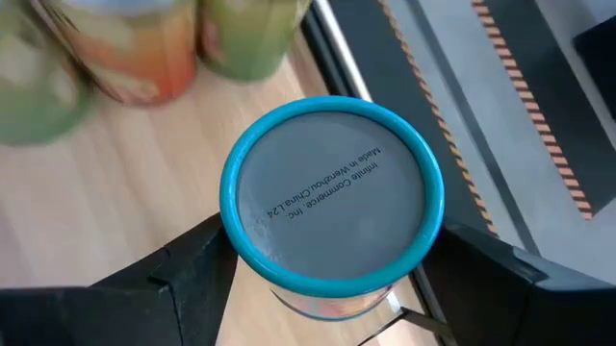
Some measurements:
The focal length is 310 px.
(1) Tell me the distance from the viewpoint to pixel <339, 146>. I need it in cm. Round it.
Solution: 9cm
(2) As seen in the photo, which lies farther from the camera: pixel <265, 109> or pixel <133, 316>?
Solution: Pixel <265, 109>
(3) Pixel <542, 252> or pixel <189, 86>, farther from camera?
Solution: Pixel <542, 252>
